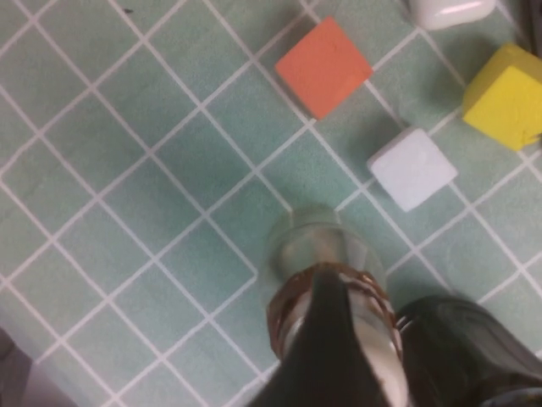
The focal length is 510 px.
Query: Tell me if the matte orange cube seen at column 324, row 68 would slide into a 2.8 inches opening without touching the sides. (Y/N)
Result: Y
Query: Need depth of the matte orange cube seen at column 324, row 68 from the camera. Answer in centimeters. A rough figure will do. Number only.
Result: 28
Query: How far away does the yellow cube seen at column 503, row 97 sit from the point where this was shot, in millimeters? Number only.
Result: 275
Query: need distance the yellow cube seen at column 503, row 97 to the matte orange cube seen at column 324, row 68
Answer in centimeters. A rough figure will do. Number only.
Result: 10
